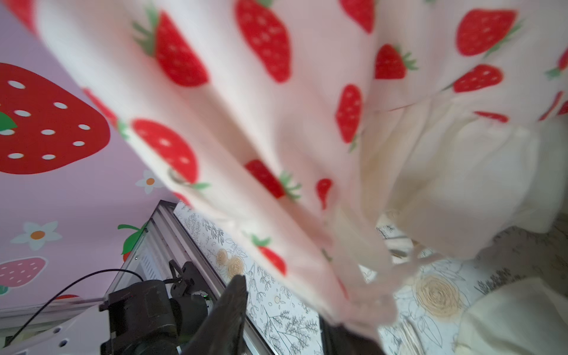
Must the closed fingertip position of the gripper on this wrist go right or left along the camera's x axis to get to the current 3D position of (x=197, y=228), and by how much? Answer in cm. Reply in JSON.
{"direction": "left", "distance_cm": 18.6}

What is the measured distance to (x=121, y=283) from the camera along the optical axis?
0.506 meters

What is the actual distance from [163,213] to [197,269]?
8.23 inches

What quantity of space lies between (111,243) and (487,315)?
2.296 ft

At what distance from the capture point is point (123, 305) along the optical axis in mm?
235

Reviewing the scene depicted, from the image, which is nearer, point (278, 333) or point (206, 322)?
point (206, 322)

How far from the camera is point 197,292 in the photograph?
353 millimetres

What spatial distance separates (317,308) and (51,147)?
1.711 feet

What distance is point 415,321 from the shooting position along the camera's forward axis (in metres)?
0.216

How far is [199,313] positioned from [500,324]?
1.173 ft

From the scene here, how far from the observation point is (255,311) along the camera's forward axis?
31.3 cm

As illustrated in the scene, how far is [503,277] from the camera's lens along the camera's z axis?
19.5cm

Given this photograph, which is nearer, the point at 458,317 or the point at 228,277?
the point at 458,317

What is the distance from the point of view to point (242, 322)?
85 mm

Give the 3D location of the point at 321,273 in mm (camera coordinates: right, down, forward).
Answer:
(14, 31, 68)

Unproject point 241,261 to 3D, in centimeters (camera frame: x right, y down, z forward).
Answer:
(-7.1, 14.3, 35.6)

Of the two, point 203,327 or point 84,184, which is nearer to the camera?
point 203,327

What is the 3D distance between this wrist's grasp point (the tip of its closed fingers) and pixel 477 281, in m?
0.232

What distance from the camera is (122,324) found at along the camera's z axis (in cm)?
22.7

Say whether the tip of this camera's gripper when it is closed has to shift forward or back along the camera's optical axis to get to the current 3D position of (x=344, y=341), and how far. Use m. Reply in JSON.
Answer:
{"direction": "back", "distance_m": 0.035}

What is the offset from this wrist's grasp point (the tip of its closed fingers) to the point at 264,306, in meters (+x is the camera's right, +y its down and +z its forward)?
(-0.027, 0.138, 0.213)

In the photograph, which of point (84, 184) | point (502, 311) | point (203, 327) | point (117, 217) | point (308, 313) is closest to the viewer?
point (203, 327)

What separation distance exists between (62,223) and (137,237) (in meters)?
0.155

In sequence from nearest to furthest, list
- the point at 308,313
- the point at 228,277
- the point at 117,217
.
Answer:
the point at 308,313
the point at 228,277
the point at 117,217

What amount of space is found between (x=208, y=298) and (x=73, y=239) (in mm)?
356

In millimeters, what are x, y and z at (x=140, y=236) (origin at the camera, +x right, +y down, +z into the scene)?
(-384, 154, 543)

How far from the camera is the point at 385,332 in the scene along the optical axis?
0.225m
